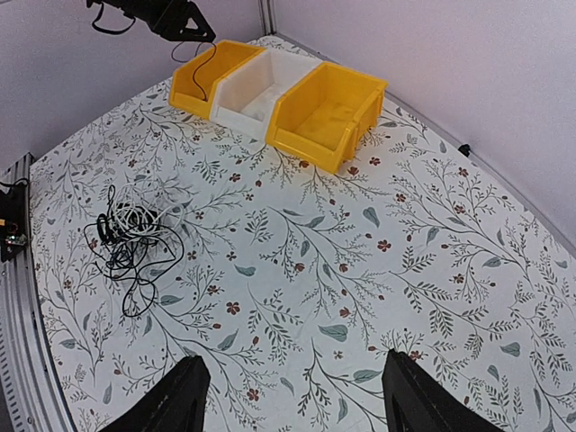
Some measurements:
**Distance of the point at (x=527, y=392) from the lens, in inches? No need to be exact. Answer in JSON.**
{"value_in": 10}

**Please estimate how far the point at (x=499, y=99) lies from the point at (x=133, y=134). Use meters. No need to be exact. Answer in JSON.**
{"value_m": 0.65}

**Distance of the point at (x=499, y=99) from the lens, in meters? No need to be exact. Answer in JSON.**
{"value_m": 0.37}

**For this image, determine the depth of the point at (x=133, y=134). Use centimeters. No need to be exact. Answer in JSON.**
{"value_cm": 54}

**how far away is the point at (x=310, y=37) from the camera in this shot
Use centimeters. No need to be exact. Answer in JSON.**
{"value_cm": 67}

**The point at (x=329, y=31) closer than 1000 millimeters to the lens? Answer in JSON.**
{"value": true}

